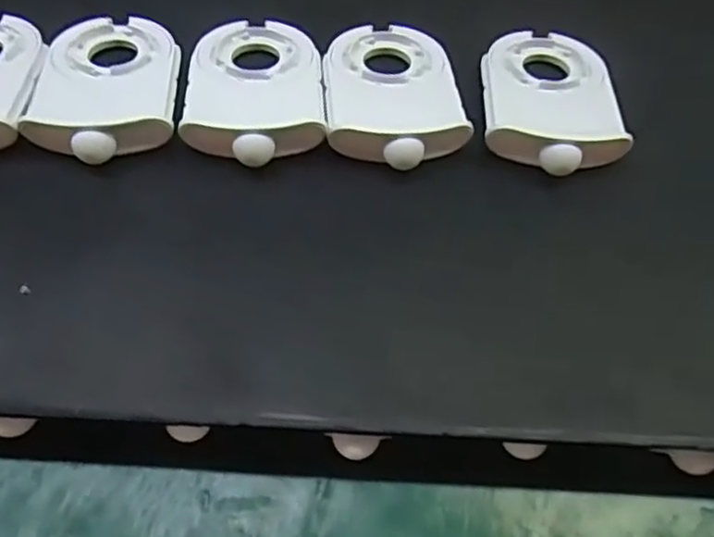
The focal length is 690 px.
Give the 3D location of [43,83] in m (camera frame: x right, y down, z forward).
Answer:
(-0.132, -0.078, 0.291)

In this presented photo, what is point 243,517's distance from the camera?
0.790 ft

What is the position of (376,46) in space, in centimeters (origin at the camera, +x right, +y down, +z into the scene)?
(0.9, -10.3, 32.2)

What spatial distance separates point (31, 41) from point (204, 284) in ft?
0.498

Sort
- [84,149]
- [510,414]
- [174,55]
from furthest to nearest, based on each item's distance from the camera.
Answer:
1. [174,55]
2. [84,149]
3. [510,414]

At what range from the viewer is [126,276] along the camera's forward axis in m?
0.259

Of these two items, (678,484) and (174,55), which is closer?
(678,484)

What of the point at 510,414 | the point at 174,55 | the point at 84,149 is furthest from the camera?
the point at 174,55

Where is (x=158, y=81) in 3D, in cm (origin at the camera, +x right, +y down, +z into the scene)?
(-8.5, -8.1, 29.8)

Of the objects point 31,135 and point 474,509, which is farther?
point 31,135

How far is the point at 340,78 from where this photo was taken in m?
0.306

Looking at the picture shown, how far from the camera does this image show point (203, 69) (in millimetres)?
304

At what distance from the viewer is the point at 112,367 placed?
0.776ft

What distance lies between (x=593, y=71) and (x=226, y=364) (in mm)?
209

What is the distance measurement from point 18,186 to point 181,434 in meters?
0.123

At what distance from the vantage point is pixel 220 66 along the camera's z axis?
1.010 ft

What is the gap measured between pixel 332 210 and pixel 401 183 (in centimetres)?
3.1

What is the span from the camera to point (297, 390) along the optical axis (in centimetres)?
23.7

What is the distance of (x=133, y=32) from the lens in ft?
1.053

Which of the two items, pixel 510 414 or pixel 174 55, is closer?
pixel 510 414

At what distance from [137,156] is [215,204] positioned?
0.040 metres

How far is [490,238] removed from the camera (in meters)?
0.276

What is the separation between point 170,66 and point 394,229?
0.126 metres
